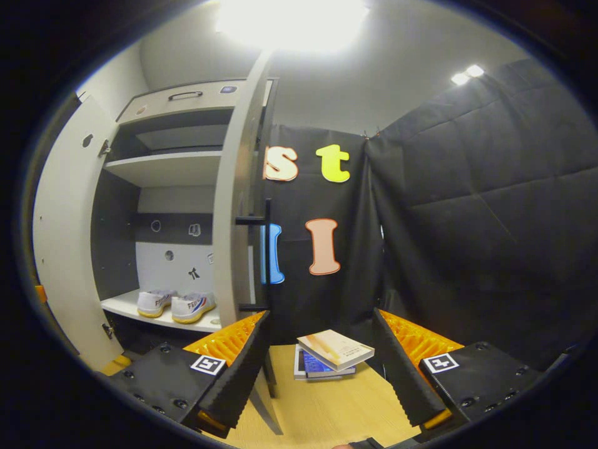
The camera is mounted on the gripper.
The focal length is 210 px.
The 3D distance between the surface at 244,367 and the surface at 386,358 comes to 0.084 meters.
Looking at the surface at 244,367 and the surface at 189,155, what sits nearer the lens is the surface at 244,367.
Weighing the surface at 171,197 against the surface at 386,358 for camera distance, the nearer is the surface at 386,358.
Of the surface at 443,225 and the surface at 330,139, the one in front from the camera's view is the surface at 443,225.
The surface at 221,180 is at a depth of 0.158 meters.
